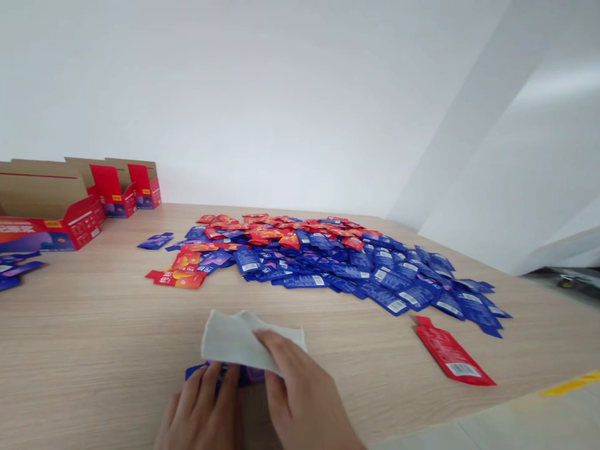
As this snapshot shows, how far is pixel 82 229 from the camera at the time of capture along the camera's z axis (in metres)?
0.458

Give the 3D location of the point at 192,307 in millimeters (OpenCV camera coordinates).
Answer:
(-211, 216, 349)

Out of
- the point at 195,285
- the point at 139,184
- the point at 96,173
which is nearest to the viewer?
the point at 195,285

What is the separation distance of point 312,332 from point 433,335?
241 mm

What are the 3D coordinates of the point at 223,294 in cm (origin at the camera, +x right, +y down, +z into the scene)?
(-17.1, 20.5, 40.6)

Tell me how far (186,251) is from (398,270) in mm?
623

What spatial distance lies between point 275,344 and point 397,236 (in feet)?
3.566

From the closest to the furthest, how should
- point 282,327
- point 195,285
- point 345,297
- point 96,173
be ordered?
point 282,327 → point 195,285 → point 345,297 → point 96,173

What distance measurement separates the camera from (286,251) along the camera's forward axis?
0.582 meters

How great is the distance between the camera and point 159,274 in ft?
1.369

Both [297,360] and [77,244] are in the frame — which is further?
[77,244]

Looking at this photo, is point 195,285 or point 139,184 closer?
point 195,285

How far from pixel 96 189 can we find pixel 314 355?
94.2 centimetres

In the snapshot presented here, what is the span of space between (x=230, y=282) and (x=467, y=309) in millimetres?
567

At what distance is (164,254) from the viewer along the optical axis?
19.93 inches

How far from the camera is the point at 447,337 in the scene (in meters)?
0.431

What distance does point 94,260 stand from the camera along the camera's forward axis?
1.364 ft

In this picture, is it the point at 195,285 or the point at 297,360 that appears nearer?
the point at 297,360

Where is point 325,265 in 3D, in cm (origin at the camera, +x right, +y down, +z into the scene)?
(6.5, 15.2, 56.3)

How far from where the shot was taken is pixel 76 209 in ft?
1.422

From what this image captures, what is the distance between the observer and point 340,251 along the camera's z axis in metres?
0.647

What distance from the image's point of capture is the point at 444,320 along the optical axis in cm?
48.4

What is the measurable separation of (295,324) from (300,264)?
20.5 cm
